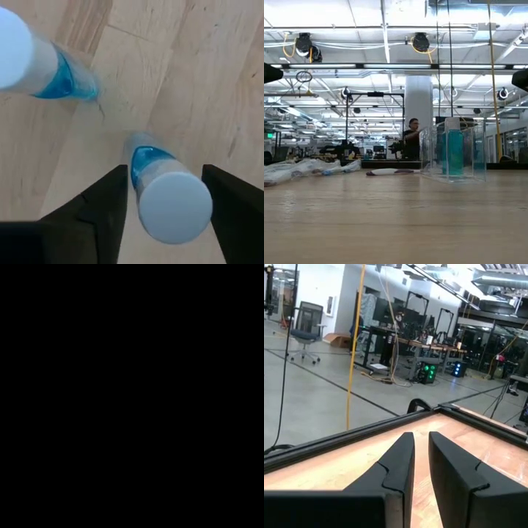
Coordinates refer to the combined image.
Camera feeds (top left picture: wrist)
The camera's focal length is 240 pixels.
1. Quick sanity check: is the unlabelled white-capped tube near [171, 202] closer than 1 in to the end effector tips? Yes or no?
no
